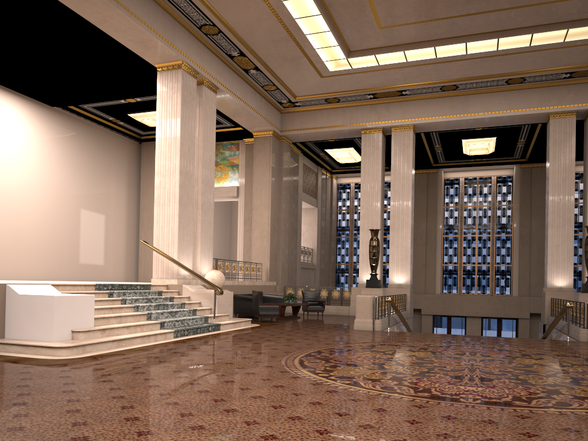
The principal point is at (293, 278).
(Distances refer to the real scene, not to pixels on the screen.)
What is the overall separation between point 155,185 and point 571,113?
40.2ft

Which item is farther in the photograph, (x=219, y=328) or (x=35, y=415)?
(x=219, y=328)

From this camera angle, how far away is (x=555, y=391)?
5.26 m

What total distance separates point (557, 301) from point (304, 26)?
32.3 ft

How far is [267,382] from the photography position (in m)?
5.41

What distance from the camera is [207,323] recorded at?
35.8 ft

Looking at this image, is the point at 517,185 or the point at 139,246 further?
the point at 517,185

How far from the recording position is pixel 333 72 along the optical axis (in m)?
15.0

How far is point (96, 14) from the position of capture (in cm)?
1010

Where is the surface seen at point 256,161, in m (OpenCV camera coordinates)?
(-1.30, -4.12, 17.81)

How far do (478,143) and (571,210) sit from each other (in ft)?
15.8

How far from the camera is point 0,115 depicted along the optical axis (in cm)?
1395

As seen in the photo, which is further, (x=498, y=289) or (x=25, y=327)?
(x=498, y=289)

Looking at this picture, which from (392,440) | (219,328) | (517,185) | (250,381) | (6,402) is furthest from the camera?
(517,185)

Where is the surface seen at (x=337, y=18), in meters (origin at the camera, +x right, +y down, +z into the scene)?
(1.04, -6.24, 12.13)

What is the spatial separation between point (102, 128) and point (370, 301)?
39.1 feet

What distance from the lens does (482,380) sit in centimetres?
578

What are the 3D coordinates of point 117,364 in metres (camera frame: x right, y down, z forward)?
(-2.21, 1.08, 6.34)

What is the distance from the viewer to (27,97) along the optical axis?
14775 millimetres

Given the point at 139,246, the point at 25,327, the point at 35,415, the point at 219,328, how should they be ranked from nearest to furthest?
the point at 35,415 → the point at 25,327 → the point at 219,328 → the point at 139,246

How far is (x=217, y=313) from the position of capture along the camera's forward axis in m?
11.8

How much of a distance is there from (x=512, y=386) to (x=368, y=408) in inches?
82.5

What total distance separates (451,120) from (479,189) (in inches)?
301
